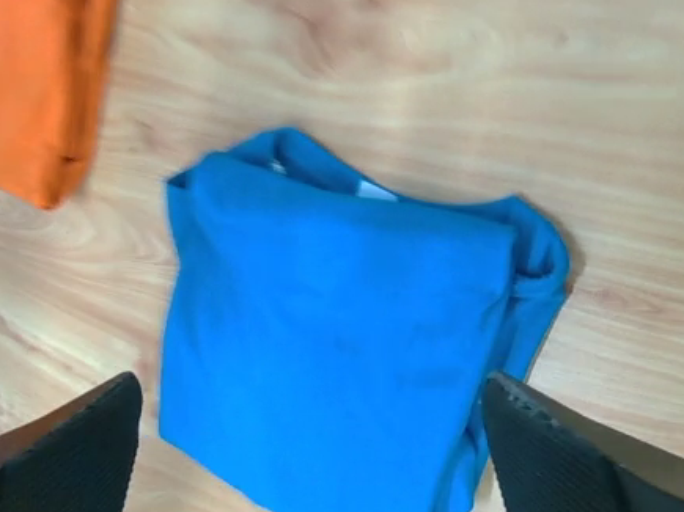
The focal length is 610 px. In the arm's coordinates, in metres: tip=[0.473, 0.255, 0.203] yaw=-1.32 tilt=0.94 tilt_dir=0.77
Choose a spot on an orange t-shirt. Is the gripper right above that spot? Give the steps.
Orange t-shirt: pixel (27, 58)
Going straight down, the gripper lands at: (525, 319)
Gap right in the image ≈ -0.375 m
Gap up in the image ≈ 0.185 m
Image right, in the arm's axes = (cos(yaw), sin(yaw)) = (cos(-1.32), sin(-1.32)) = (0.248, -0.969)
Image up, in the arm's axes = (-sin(yaw), cos(yaw)) = (0.969, 0.248)
Move = gap right × image right + gap up × image up = -0.375 × (0.248, -0.969) + 0.185 × (0.969, 0.248) = (0.086, 0.409) m
Target = tip + move = (0.473, 0.255) + (0.086, 0.409) = (0.559, 0.664) m
Length of the move = √(0.086² + 0.409²) = 0.418 m
Lined up (within 0.02 m)? 0.418 ≥ 0.02, so no
